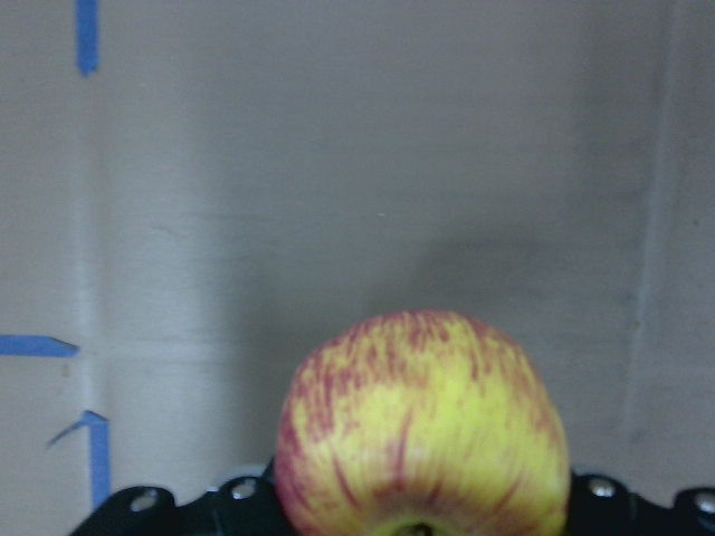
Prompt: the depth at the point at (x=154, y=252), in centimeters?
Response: The range from the camera to the point at (x=154, y=252) is 20.9 cm.

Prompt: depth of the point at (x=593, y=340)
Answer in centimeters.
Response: Seen from the camera, the point at (x=593, y=340) lies at a depth of 20.6 cm.

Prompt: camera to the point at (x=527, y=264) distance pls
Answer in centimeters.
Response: The point at (x=527, y=264) has a depth from the camera of 20.3 cm.

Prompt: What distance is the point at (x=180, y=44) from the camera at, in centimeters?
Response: Measured from the camera, the point at (x=180, y=44) is 19.8 cm away.

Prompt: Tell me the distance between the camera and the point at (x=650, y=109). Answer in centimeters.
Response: The range from the camera to the point at (x=650, y=109) is 19.4 cm.

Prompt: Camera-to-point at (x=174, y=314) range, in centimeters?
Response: The point at (x=174, y=314) sits 21.2 cm from the camera.

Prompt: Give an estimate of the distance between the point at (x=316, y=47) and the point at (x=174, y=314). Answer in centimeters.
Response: As the crow flies, the point at (x=316, y=47) to the point at (x=174, y=314) is 12.0 cm.

